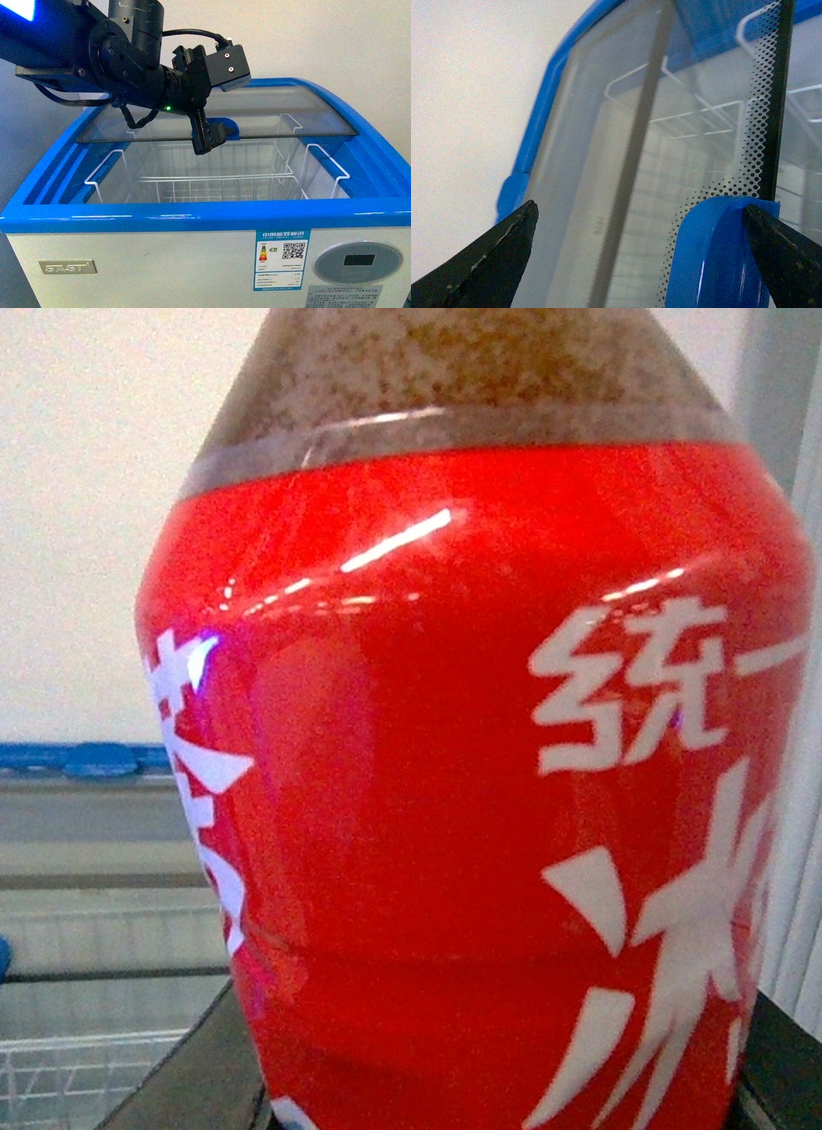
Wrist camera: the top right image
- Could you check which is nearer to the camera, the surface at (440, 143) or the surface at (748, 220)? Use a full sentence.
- Of the two, the surface at (440, 143) and the surface at (748, 220), the one nearest the camera is the surface at (748, 220).
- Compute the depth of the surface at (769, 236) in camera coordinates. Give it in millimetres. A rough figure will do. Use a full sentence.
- From where the picture was taken, the surface at (769, 236) is about 84mm away.
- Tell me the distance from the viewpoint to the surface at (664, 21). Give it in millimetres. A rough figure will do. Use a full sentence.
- The picture puts the surface at (664, 21) at a depth of 225mm.
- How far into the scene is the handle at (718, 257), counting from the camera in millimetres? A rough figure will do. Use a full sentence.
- The distance between the lens and the handle at (718, 257) is 88mm.
